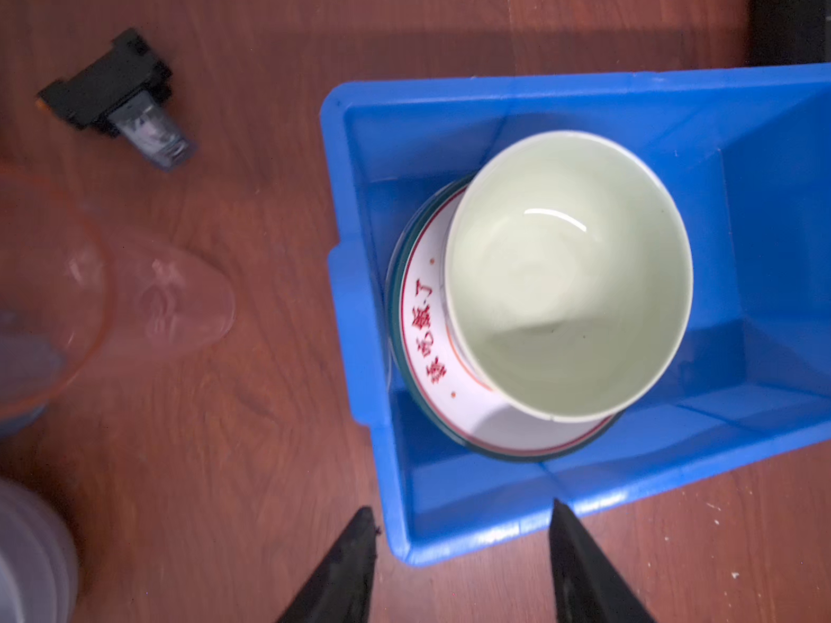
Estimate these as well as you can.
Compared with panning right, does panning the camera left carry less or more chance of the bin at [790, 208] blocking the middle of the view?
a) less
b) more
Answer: a
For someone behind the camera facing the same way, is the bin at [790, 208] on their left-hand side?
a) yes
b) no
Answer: b
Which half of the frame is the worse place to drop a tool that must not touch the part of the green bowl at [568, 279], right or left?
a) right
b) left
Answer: a
